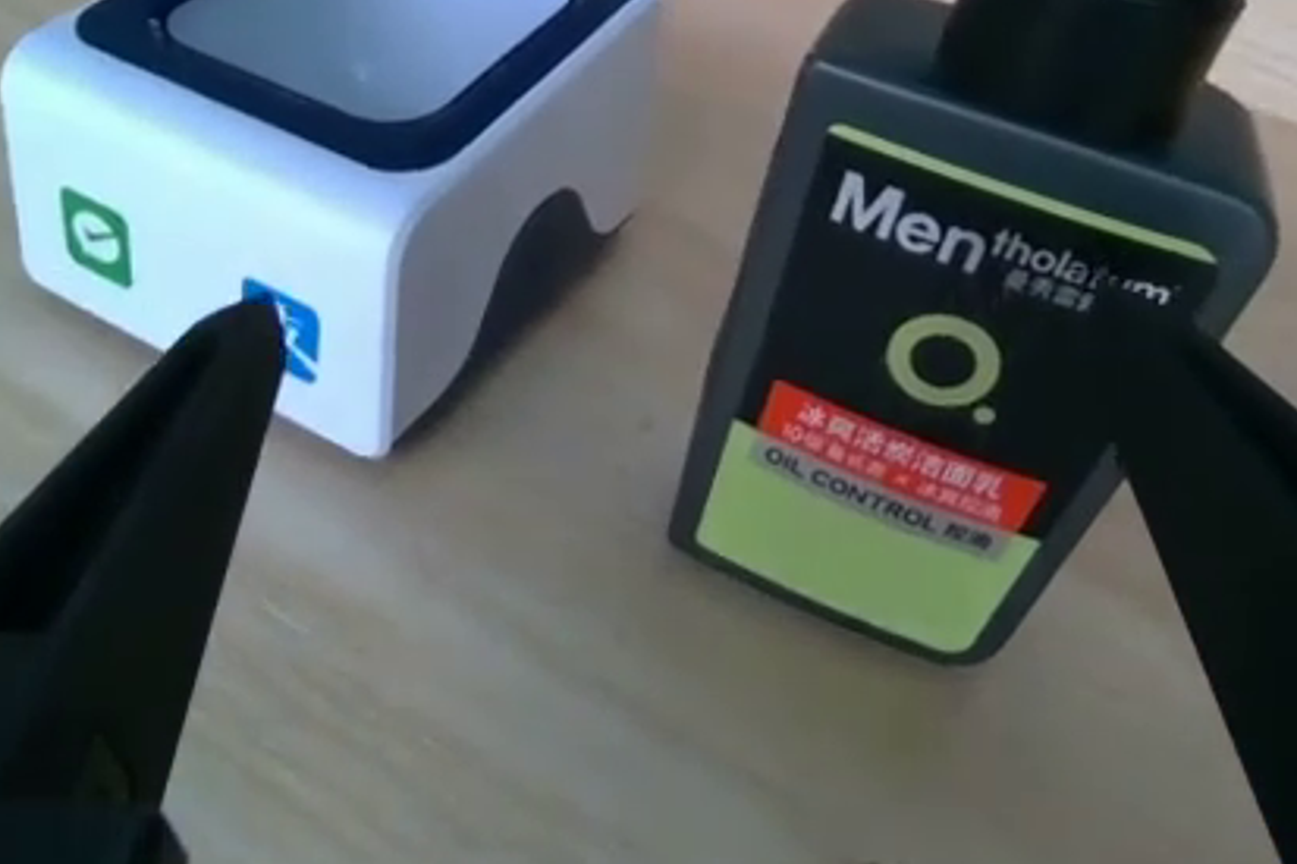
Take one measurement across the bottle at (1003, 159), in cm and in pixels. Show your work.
Real size ≈ 6.1 cm
Edges: (814, 51), (1247, 300)
Size in pixels = √((1247 − 814)² + (300 − 51)²) = 499 px
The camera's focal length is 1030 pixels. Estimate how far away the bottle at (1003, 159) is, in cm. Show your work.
Distance = focal length × real size ÷ size in pixels = 1030 × 6.1 ÷ 499 = 12.6 cm
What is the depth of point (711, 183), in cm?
29.2
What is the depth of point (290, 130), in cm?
17.3
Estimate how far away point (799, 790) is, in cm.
15.7
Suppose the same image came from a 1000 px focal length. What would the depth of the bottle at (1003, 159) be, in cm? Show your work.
Distance = focal length × real size ÷ size in pixels = 1000 × 6.1 ÷ 499 = 12.2 cm
